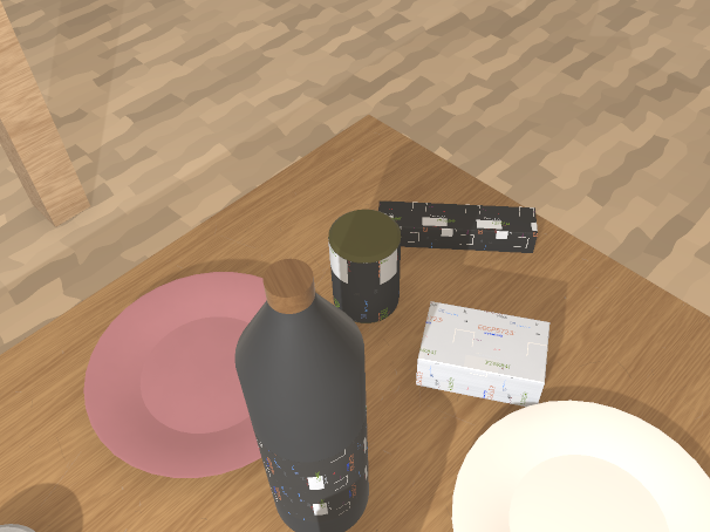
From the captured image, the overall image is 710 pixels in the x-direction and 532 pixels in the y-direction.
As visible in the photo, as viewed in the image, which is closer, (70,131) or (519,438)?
(519,438)

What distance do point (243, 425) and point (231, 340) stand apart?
0.11 metres

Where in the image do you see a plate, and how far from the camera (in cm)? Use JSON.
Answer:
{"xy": [177, 377], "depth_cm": 73.7}

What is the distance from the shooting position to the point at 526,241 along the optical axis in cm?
82.4

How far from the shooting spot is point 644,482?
2.130 feet

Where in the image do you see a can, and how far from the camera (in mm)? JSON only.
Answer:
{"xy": [366, 265], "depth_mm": 700}

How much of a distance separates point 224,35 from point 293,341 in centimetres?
221.2

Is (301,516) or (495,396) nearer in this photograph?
(301,516)

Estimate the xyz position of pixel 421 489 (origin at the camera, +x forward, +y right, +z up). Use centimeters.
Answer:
(65.6, 6.1, -20.6)

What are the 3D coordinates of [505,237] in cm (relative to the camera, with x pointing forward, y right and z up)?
(82.1, 17.4, 3.3)

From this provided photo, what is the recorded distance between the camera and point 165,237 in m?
1.83

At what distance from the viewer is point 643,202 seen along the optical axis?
186.5cm

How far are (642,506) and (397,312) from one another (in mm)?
307

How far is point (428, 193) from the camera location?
2.981 ft

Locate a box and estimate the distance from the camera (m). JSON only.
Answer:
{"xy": [483, 354], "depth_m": 0.691}

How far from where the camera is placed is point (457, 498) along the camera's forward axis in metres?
0.63

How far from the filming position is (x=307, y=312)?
428mm

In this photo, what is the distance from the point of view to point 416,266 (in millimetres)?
830

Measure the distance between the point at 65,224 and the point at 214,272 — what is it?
1.23 meters

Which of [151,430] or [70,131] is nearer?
[151,430]
